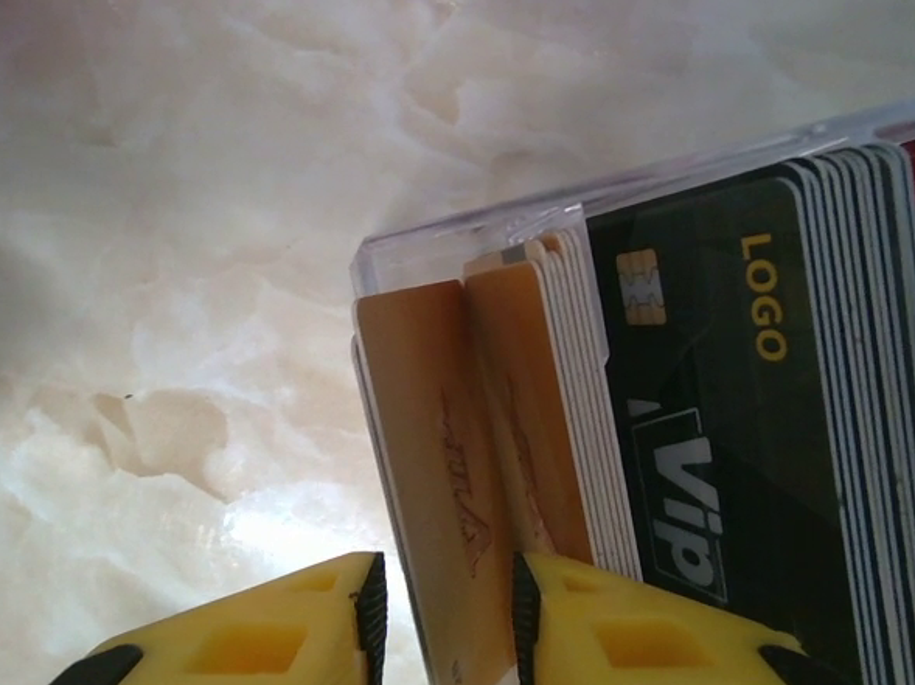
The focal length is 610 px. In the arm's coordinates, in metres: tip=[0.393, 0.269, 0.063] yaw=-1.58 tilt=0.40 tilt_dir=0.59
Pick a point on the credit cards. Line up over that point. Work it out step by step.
Credit cards: at (696, 438)
Going straight down, the gripper lands at: (451, 582)
Offset right in the picture ~ 0.034 m
Offset up in the picture ~ 0.026 m
Picture right, in the arm's axes = (cos(yaw), sin(yaw)) = (cos(-1.58), sin(-1.58)) = (-0.009, -1.000)
Picture up, in the arm's axes = (-sin(yaw), cos(yaw)) = (1.000, -0.009)
Move = offset right * picture right + offset up * picture up = 0.034 * (-0.009, -1.000) + 0.026 * (1.000, -0.009) = (0.026, -0.034) m
New position = tip + move = (0.393, 0.269) + (0.026, -0.034) = (0.419, 0.235) m
Distance to move = sqrt(0.026**2 + (-0.034)**2) = 0.043 m
Lined up before moving (within 0.02 m)? 0.043 >= 0.02, so no
